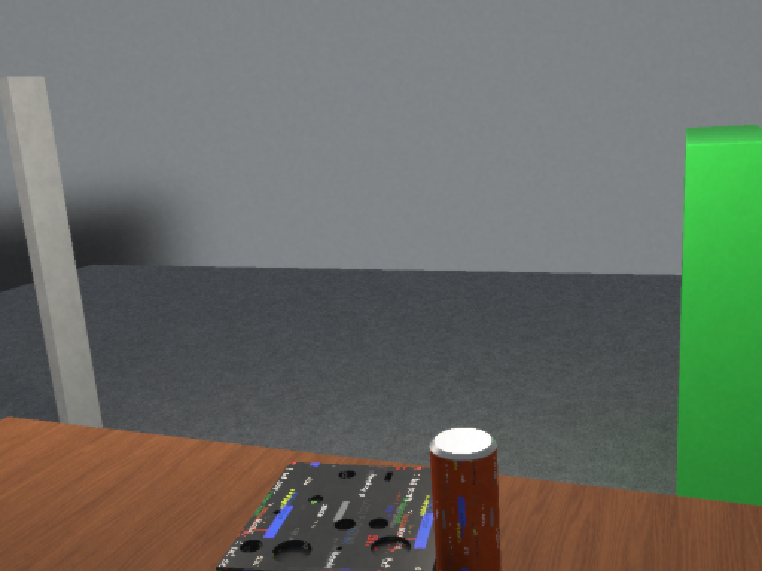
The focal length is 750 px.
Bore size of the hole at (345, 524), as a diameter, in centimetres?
2.0
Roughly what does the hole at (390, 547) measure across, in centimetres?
3.5
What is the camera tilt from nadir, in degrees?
76
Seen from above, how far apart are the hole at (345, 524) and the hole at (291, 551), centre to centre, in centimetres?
5.8
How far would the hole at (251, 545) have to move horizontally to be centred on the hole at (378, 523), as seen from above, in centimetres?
11.6
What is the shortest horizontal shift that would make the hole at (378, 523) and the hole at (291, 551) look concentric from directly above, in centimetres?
8.3
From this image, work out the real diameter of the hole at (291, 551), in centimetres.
3.5
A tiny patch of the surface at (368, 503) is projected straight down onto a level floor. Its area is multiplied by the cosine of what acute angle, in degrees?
0
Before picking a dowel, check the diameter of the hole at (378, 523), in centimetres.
1.9
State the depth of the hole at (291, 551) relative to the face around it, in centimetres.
0.7
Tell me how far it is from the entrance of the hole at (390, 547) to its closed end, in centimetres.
0.6
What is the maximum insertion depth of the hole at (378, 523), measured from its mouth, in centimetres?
0.7
